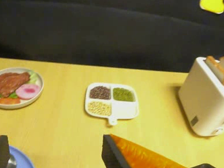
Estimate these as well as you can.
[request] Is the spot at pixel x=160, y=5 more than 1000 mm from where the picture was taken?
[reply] No
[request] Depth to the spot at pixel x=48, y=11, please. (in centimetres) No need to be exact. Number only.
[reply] 63
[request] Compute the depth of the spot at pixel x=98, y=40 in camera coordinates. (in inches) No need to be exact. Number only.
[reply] 29
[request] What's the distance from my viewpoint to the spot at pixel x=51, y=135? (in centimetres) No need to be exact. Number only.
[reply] 44
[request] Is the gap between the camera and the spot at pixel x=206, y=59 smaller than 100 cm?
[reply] Yes
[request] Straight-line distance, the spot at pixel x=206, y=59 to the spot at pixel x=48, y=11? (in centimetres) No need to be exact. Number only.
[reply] 58
